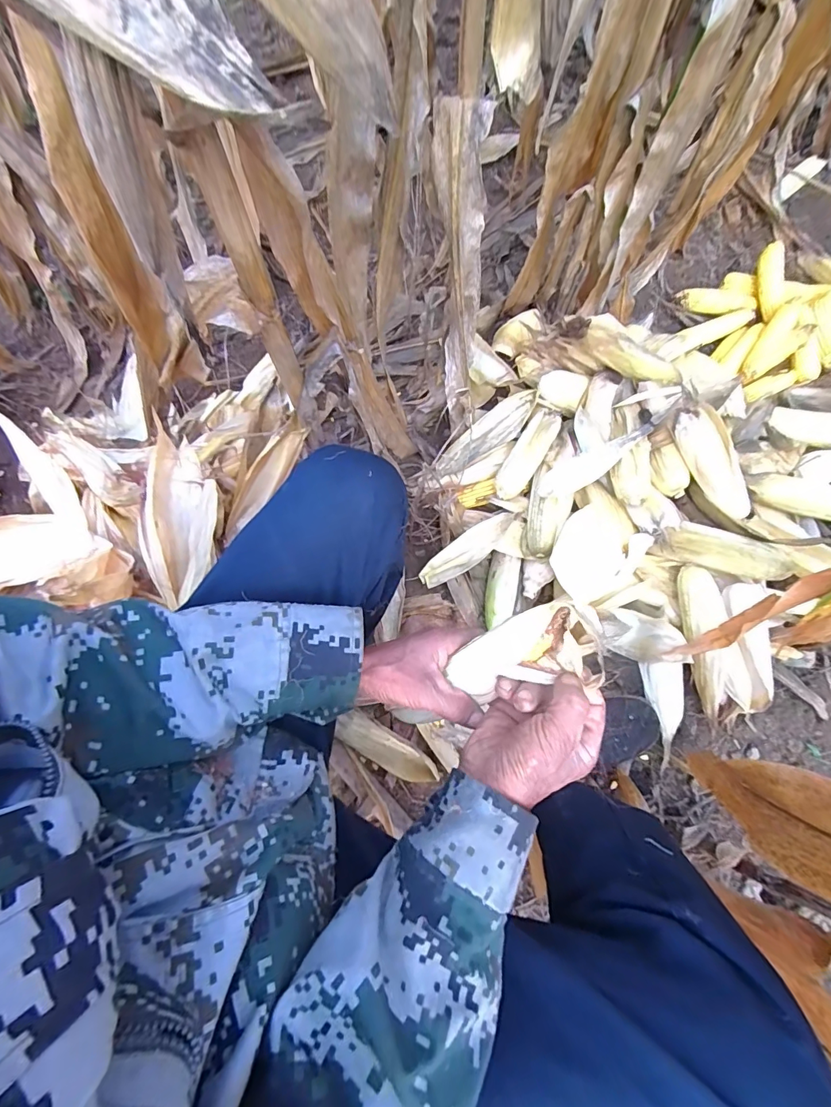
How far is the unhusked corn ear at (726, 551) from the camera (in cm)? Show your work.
Edge pixels: (661, 537), (797, 572)
Real size ≈ 23.9 cm
Size in pixels = √((797 - 661)² + (572 - 537)²) = 140 px
Focal length ≈ 430 px
Distance = focal length × real size / size in pixels = 430 × 23.9 / 140 = 73.4 cm
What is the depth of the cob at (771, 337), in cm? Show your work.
Edge pixels: (796, 301), (747, 383)
Real size ≈ 20.7 cm
Size in pixels = √((796 - 747)² + (383 - 301)²) = 96 px
Distance = focal length × real size / size in pixels = 430 × 20.7 / 96 = 92.7 cm
